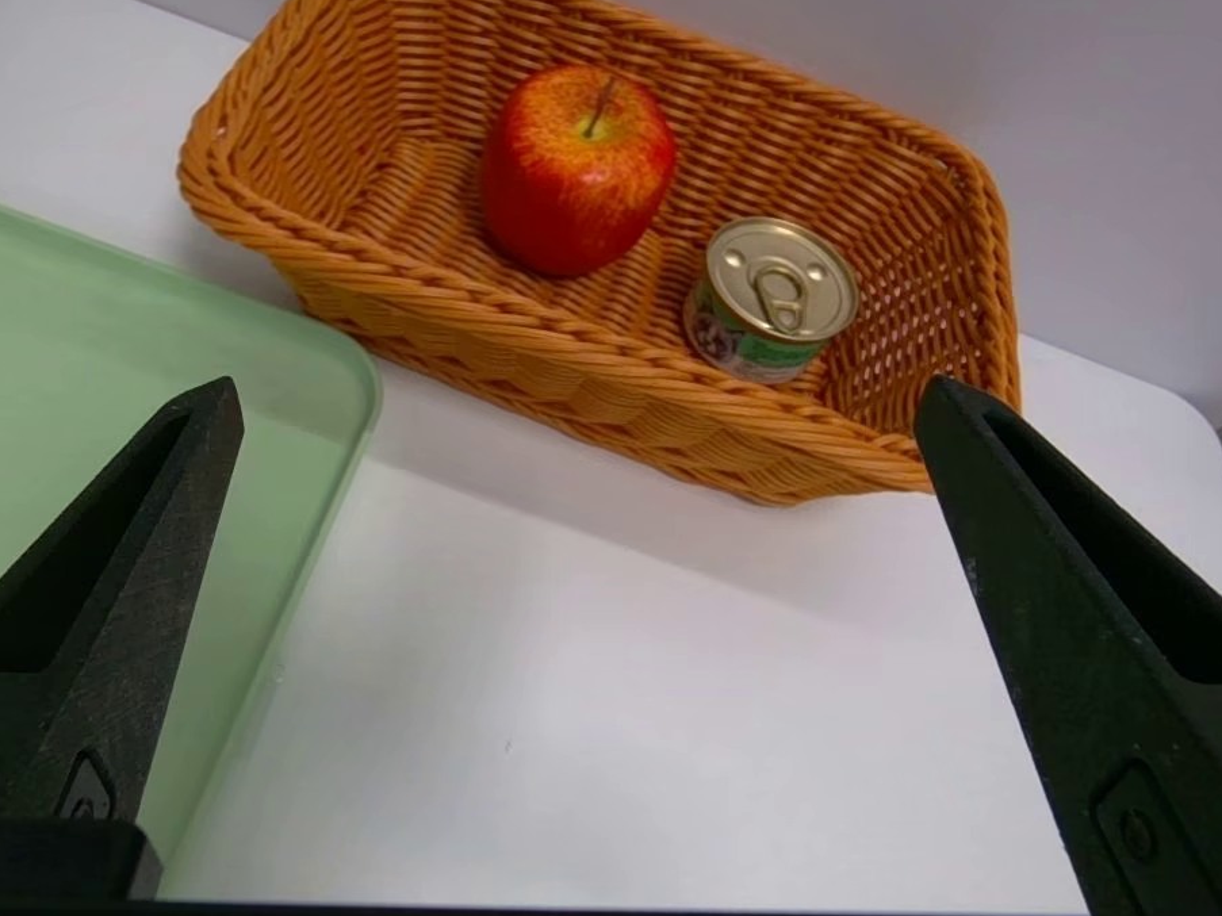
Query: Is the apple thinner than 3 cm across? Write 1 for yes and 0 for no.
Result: 0
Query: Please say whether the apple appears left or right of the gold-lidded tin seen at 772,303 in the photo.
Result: left
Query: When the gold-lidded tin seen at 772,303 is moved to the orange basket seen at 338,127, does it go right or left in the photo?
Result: left
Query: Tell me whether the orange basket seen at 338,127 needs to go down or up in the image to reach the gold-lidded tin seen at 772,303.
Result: down
